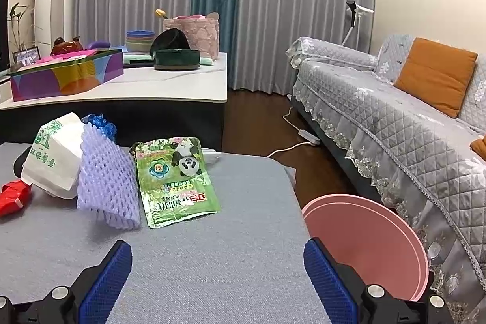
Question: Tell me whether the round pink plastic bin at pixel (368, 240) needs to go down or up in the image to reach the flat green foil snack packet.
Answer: up

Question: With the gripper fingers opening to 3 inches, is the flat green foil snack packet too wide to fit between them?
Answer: yep

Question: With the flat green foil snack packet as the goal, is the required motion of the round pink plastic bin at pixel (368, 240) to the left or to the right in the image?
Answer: left

